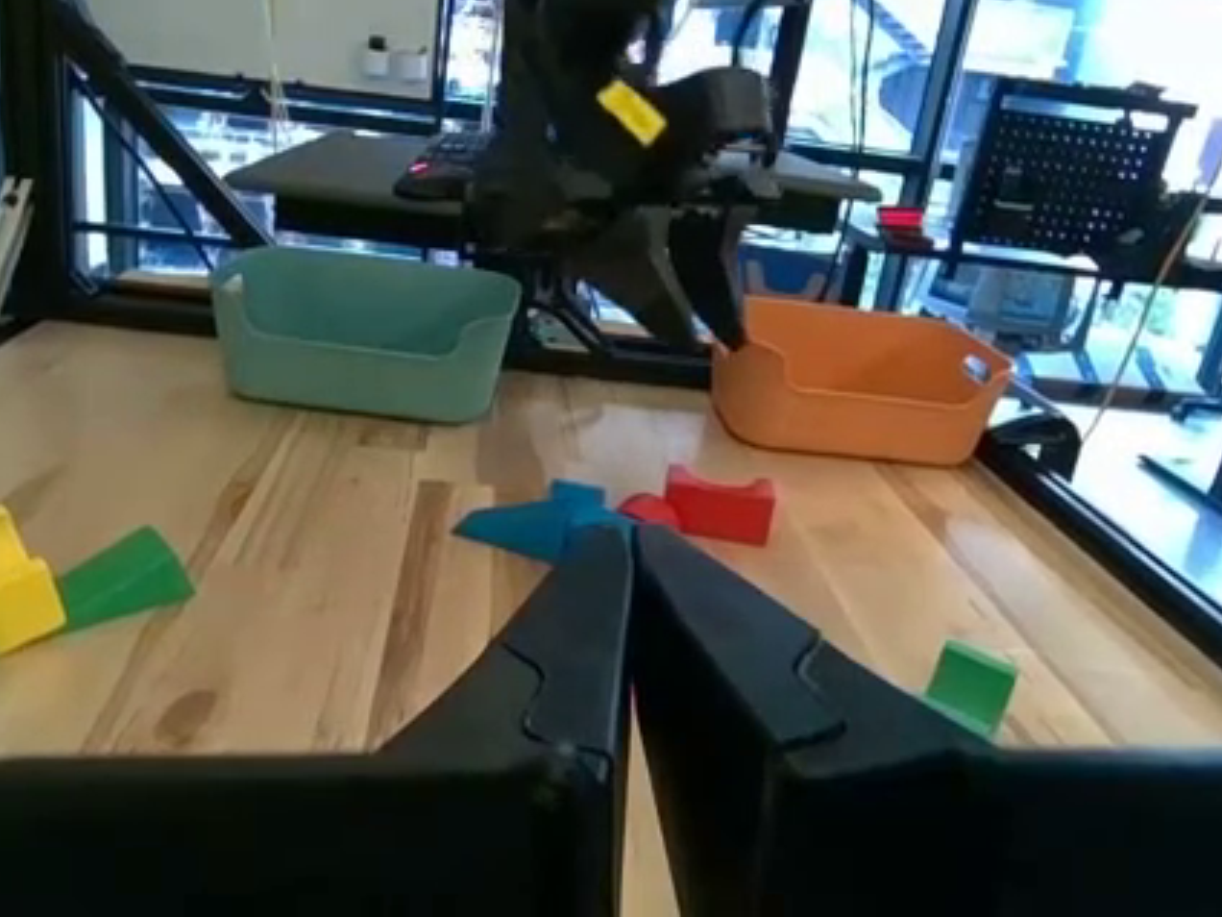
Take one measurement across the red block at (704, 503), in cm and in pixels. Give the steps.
Real size ≈ 5.8 cm
Edges: (666, 497), (772, 514)
Size in the image = sqrt((772 - 666)^2 + (514 - 497)^2) = 107 px
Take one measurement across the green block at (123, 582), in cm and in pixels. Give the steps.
Real size ≈ 3.0 cm
Edges: (113, 545), (131, 612)
Size in the image = sqrt((131 - 113)^2 + (612 - 545)^2) = 69 px
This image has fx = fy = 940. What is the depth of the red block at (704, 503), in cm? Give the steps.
Depth = focal length * real size / size in the image = 940 * 5.8 / 107 = 51.0 cm
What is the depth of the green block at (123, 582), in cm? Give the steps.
Depth = focal length * real size / size in the image = 940 * 3.0 / 69 = 40.9 cm
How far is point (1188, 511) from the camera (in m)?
2.958
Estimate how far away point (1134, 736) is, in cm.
39.9
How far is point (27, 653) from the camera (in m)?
0.359
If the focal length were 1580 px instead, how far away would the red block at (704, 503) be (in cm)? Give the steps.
Depth = focal length * real size / size in the image = 1580 * 5.8 / 107 = 85.6 cm
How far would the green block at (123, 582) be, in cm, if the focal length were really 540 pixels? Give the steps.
Depth = focal length * real size / size in the image = 540 * 3.0 / 69 = 23.5 cm
